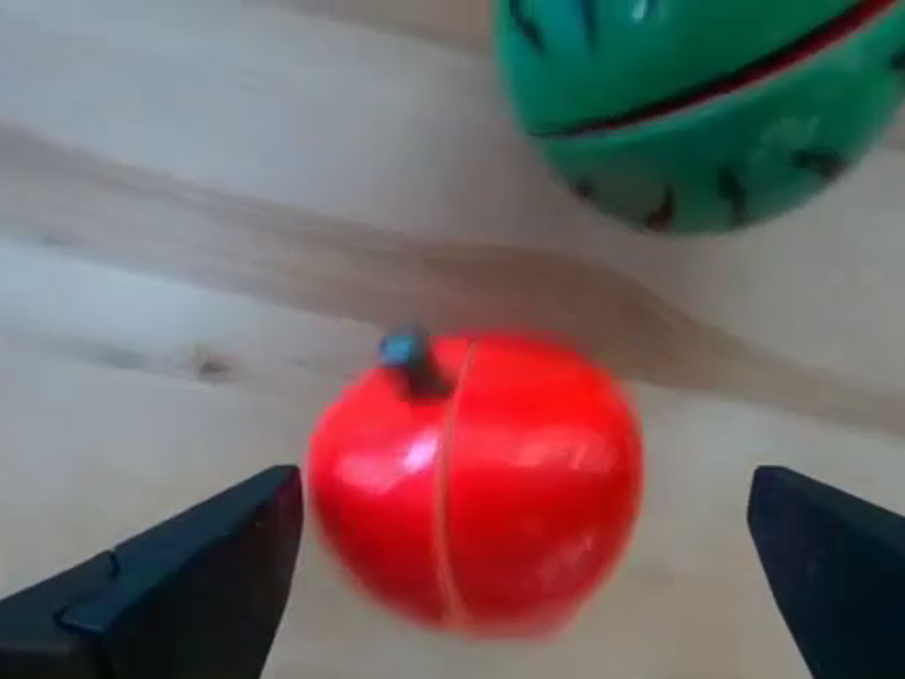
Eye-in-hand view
depth of the red tomato: 10.6 centimeters.
the red tomato - width: 5.8 centimeters.
